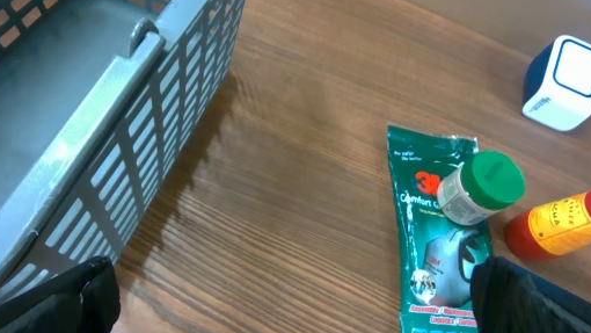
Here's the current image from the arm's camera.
[request] How big is the sideways gap from the hand to the bottle located at (x=566, y=224), and which way in centimetres?
[reply] 29.0 right
[request] How far does the camera sit from the bottle located at (x=566, y=224) in centimetres? Just the number.
[reply] 40.7
[request] Ignoring left-right and up-down, how far ahead of the fingers along the tool axis is the packet located at (x=444, y=247) in centimetres? Just the number.
[reply] 27.8
[request] lateral offset of the packet located at (x=444, y=247) from the gripper fingers in centimetres?
[reply] 17.2 right
